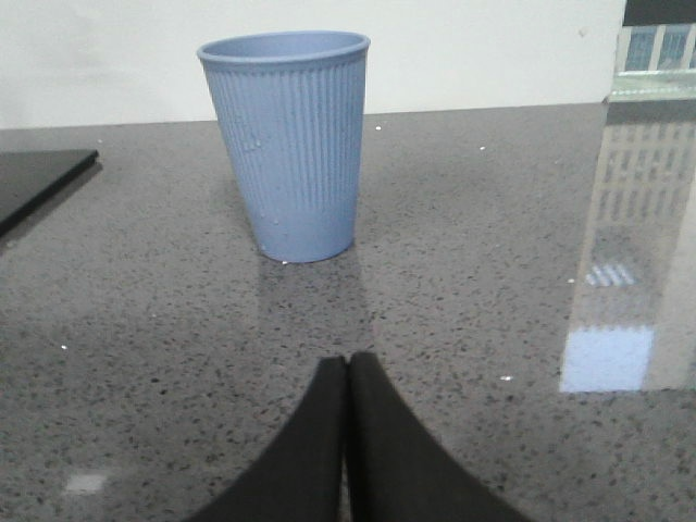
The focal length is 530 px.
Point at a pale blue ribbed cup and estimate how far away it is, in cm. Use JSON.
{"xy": [286, 89], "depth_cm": 22.8}
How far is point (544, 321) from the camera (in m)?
0.233
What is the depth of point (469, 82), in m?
0.540
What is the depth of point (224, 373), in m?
0.213
